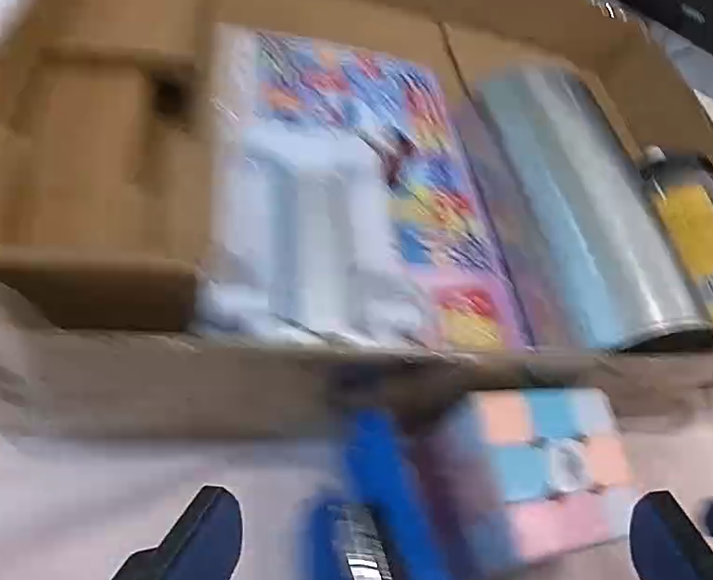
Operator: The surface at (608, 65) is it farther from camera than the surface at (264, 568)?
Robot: Yes.
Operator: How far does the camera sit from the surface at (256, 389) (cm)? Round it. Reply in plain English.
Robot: Around 18 cm.
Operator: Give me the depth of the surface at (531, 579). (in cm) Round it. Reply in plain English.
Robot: 23 cm.
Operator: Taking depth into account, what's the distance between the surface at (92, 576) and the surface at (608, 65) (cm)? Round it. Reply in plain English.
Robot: I'd say 52 cm.
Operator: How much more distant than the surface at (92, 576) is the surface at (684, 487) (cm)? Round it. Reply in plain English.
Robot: The surface at (684, 487) is 10 cm farther back.
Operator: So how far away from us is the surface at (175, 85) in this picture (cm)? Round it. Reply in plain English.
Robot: That's 24 cm.
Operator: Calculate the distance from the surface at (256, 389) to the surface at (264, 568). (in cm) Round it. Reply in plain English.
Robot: They're about 8 cm apart.
